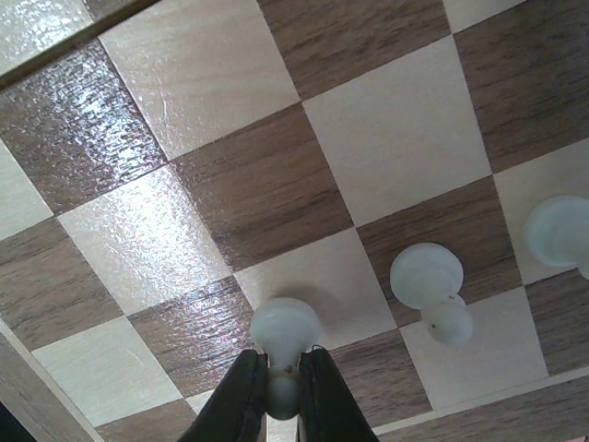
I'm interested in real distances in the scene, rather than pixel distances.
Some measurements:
The point at (540,119) and the point at (525,250) are 3 centimetres apart.
Of the point at (492,73) and the point at (151,372), the lower depth value goes to the point at (492,73).
Along the camera's viewing axis, the point at (540,119) is 9 centimetres out.
In camera coordinates, the point at (525,250) has a depth of 10 centimetres.
The image puts the point at (97,288) at a depth of 10 centimetres.
Looking through the camera, the point at (486,79) is about 8 centimetres away.
The camera's distance to the point at (244,39) comes out to 8 centimetres.
